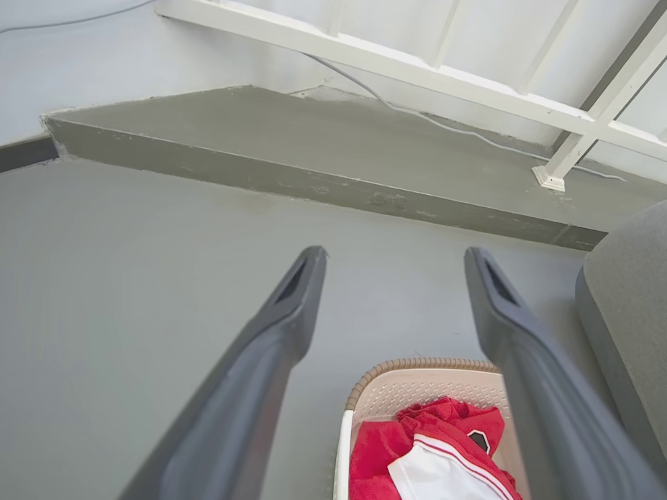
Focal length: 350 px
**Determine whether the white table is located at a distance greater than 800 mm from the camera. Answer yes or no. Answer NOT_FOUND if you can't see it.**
NOT_FOUND

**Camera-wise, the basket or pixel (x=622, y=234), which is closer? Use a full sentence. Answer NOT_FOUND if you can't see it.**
In the comparison between the basket and pixel (x=622, y=234), the closer to the camera is the basket.

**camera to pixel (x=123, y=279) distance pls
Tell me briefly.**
Pixel (x=123, y=279) lies at roughly 533 mm from the camera.

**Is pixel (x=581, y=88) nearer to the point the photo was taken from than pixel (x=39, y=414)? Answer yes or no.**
No.

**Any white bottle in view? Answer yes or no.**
No.

